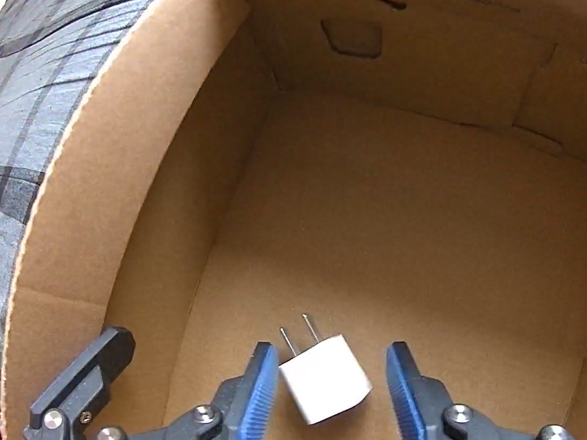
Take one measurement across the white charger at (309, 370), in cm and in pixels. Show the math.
Actual size ≈ 3.0 cm
Endpoints: (286, 383), (350, 348)
Apparent size = √((350 - 286)² + (383 - 348)²) = 73 px
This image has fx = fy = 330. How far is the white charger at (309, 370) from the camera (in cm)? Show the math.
Distance from the camera = focal length × actual size / apparent size = 330 × 3.0 / 73 = 13.6 cm
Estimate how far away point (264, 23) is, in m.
0.13
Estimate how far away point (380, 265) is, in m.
0.16
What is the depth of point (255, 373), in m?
0.10
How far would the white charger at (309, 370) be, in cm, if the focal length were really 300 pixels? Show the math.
Distance from the camera = focal length × actual size / apparent size = 300 × 3.0 / 73 = 12.3 cm
